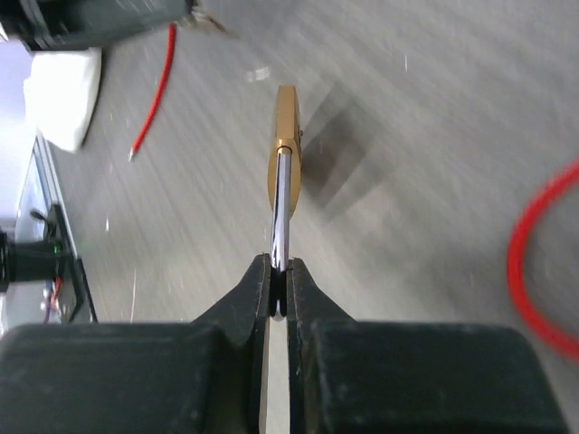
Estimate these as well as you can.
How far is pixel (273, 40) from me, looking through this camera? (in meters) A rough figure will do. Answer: 0.24 meters
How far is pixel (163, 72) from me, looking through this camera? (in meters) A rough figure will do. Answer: 0.34 meters
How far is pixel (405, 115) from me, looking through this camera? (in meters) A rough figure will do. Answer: 0.17 meters
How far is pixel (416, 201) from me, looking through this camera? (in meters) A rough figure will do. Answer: 0.17 meters
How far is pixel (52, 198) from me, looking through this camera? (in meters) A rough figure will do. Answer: 0.60 meters
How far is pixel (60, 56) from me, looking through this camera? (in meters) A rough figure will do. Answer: 0.45 meters
